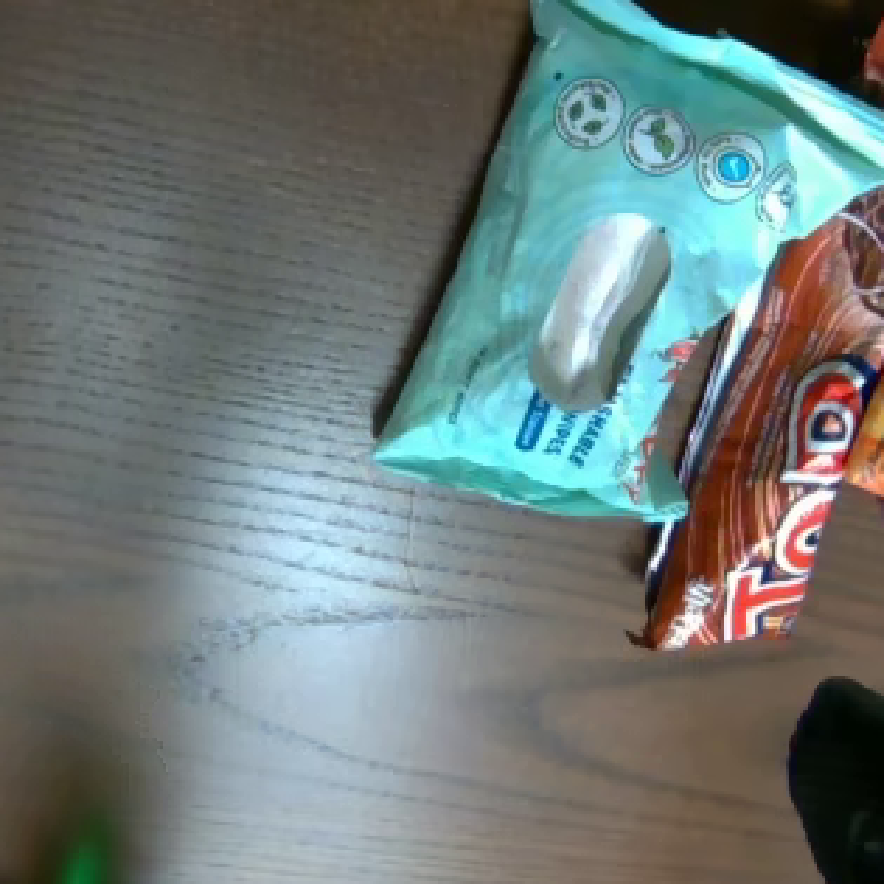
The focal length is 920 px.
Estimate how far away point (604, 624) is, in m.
0.285
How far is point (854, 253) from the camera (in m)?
0.203
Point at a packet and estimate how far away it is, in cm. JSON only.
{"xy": [680, 152], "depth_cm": 17.8}
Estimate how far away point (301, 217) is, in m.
0.220
